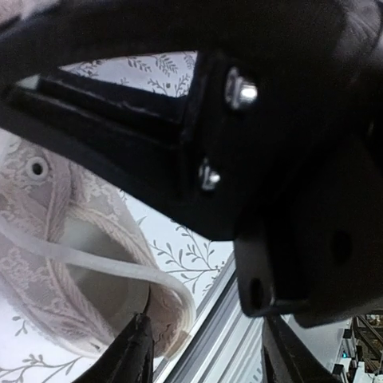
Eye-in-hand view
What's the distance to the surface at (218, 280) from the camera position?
Roughly 10.2 inches from the viewpoint.
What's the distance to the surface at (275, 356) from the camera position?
Roughly 3.0 inches from the viewpoint.
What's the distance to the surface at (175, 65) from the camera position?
Roughly 9.9 inches from the viewpoint.
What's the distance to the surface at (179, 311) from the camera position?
Roughly 4.3 inches from the viewpoint.
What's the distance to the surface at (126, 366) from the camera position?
Roughly 2.5 inches from the viewpoint.
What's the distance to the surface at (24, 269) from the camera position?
Roughly 3.4 inches from the viewpoint.
